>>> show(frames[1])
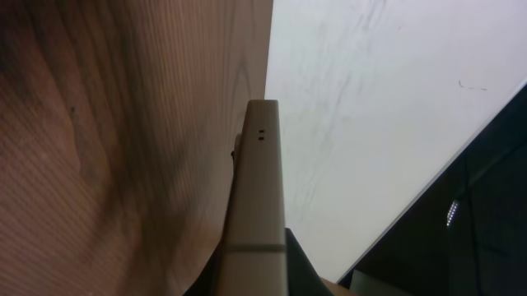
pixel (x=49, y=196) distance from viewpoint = 18cm.
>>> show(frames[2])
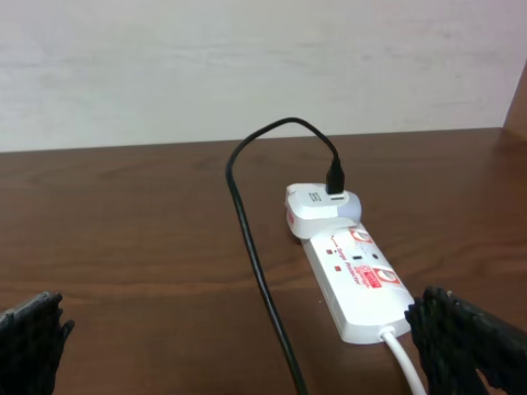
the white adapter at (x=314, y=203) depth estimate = 35cm.
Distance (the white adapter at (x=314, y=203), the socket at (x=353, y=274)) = 8cm.
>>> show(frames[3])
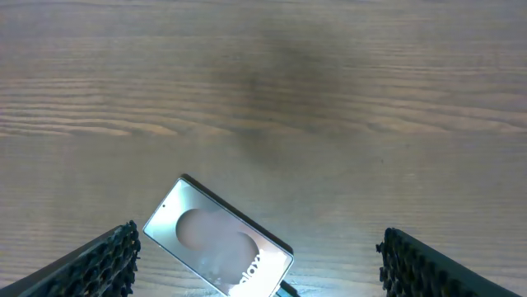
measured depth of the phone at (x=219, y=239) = 30cm.
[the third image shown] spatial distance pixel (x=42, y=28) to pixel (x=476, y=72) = 60cm.
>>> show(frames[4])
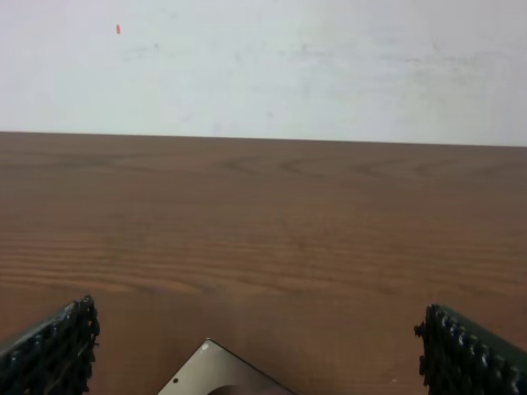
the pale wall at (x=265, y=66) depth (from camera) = 56cm.
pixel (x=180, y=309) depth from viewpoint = 30cm.
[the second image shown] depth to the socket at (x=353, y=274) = 31cm.
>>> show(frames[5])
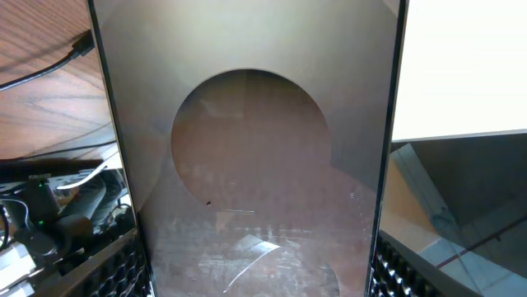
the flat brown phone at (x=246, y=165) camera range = 9cm.
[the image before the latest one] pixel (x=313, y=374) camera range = 26cm.
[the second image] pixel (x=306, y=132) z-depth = 63cm.
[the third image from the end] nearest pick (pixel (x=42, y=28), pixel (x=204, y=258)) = Pixel (x=204, y=258).
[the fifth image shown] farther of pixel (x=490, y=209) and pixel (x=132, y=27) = Pixel (x=490, y=209).
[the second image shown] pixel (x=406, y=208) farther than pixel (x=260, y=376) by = 20cm.
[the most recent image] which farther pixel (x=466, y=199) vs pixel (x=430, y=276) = Pixel (x=466, y=199).
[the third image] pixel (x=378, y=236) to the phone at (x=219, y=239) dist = 18cm.
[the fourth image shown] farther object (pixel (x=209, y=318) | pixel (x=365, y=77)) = Pixel (x=365, y=77).
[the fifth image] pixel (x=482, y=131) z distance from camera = 51cm.
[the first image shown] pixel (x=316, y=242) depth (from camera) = 85cm.
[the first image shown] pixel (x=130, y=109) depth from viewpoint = 21cm.
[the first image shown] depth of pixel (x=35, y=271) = 19cm.
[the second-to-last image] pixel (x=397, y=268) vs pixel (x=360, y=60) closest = Pixel (x=397, y=268).
